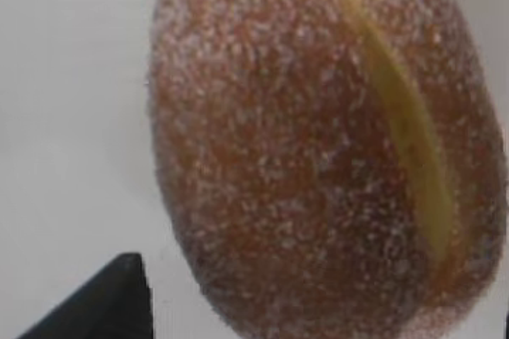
Is the bread located at (328,143) at a distance of less than 1 cm from the tips of the gripper fingers? Yes or no? no
